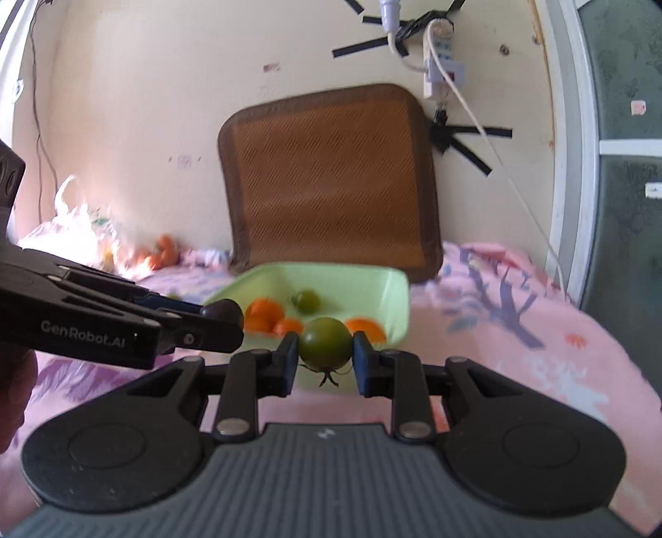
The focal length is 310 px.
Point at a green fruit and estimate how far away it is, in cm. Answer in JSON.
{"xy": [325, 340], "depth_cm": 12.4}
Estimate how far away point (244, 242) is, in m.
0.572
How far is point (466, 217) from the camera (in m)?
0.505
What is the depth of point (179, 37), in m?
0.478
